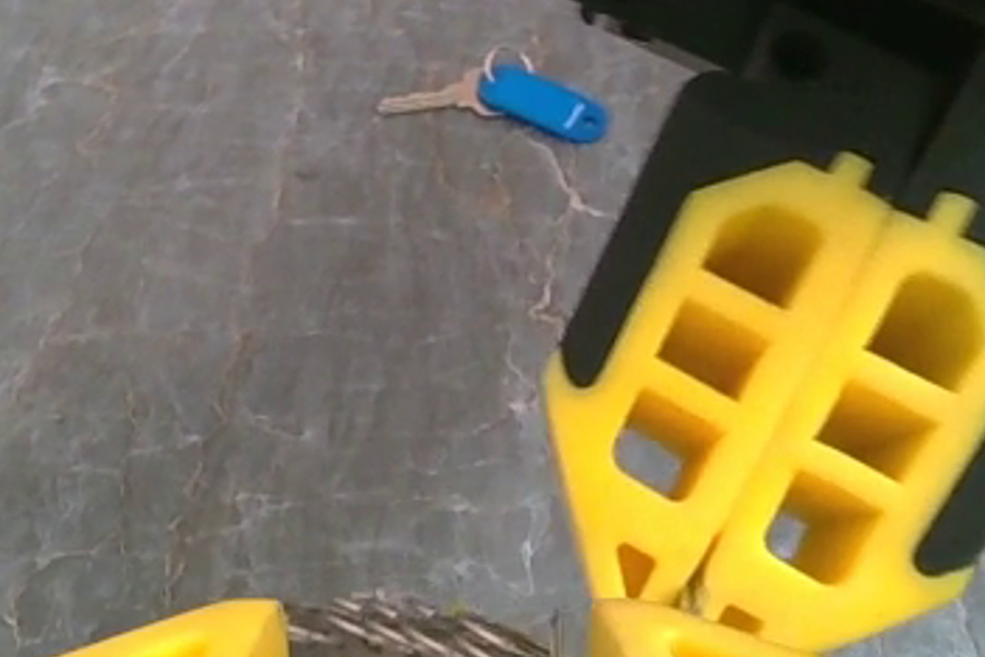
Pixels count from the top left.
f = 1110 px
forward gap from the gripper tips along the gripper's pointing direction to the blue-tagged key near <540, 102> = 31 cm
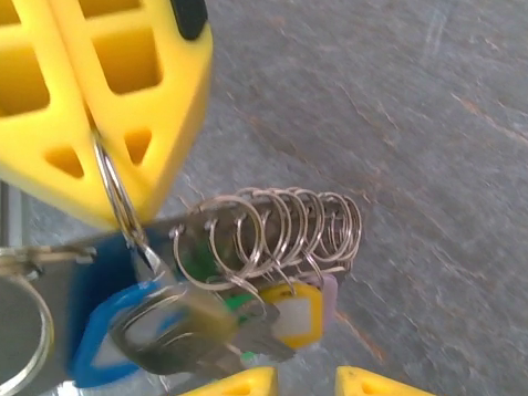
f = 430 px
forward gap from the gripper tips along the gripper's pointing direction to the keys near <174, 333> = 1 cm
